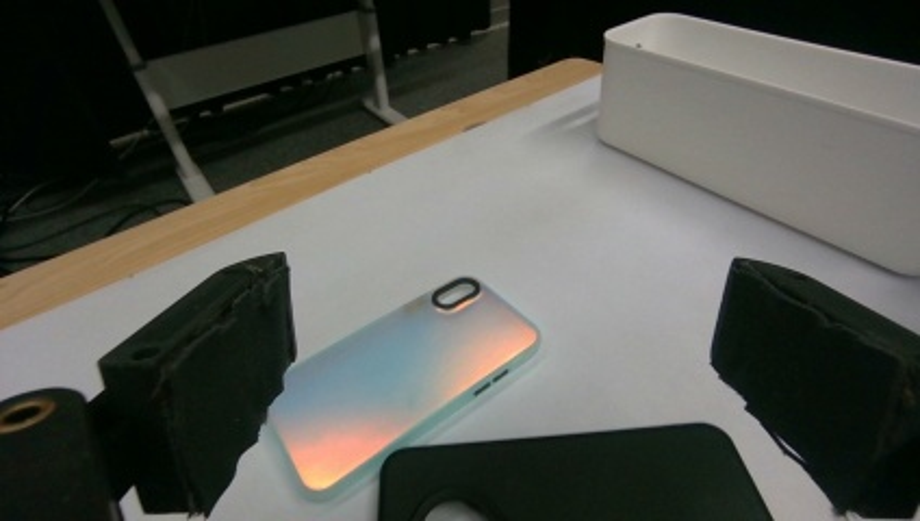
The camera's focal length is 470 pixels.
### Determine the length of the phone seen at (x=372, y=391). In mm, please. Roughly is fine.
145

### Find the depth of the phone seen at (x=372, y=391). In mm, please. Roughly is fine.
252

